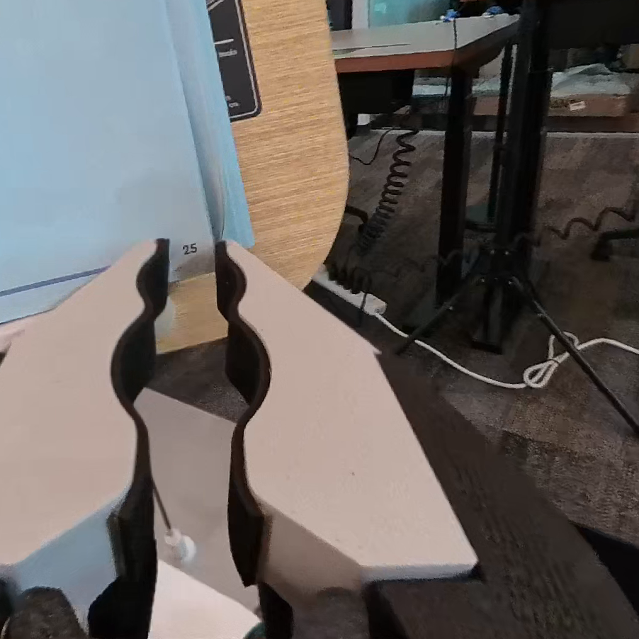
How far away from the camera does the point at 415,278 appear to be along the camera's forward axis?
198.8cm

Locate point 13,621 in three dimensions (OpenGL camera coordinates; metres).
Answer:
(-0.032, -0.032, -0.056)

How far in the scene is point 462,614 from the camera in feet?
0.216

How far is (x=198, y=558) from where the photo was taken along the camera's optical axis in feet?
0.899

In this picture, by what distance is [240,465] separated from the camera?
76 millimetres

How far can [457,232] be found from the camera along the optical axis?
176.4 centimetres

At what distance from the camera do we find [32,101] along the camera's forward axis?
12.9 cm

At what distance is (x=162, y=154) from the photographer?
0.147 meters

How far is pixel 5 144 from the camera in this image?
127mm

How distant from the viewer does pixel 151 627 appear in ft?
0.786
